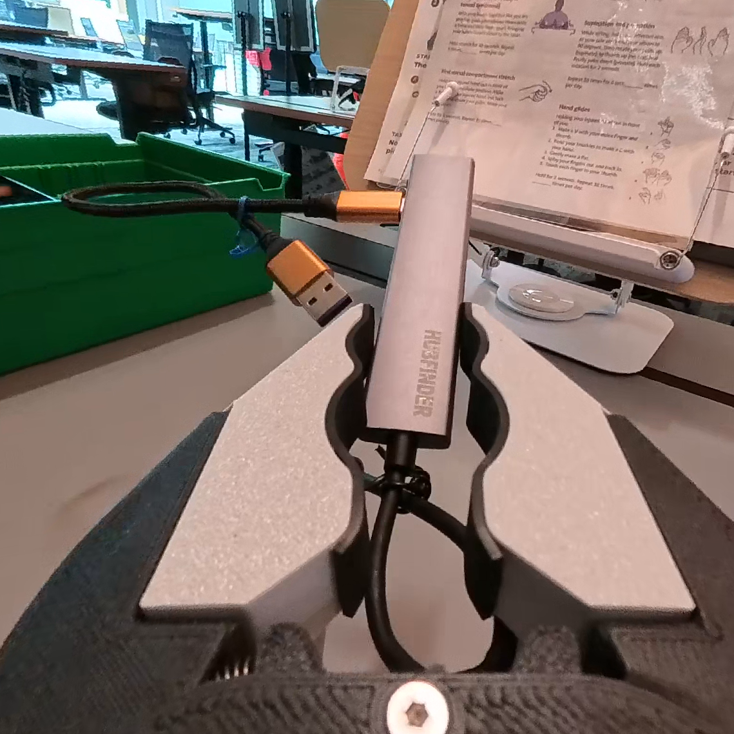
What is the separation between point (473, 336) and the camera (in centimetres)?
11.8

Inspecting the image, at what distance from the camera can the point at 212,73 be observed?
5071 millimetres

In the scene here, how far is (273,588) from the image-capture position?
0.067 meters

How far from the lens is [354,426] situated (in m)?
0.108

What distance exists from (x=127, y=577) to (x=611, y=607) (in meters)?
0.060

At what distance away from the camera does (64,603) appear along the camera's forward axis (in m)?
0.068

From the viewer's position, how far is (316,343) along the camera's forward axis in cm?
11.4

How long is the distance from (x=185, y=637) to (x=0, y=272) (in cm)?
30.7

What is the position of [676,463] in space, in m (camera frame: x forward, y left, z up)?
(0.295, -0.187, -0.057)

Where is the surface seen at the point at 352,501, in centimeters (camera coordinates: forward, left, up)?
(7.7, 0.2, -2.0)

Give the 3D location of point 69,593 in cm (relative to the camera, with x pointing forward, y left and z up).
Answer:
(6.9, 3.6, -2.8)

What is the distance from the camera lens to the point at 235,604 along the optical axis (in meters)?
0.066

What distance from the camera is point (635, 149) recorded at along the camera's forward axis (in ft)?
1.059

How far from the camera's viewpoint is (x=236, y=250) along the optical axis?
37.1 cm
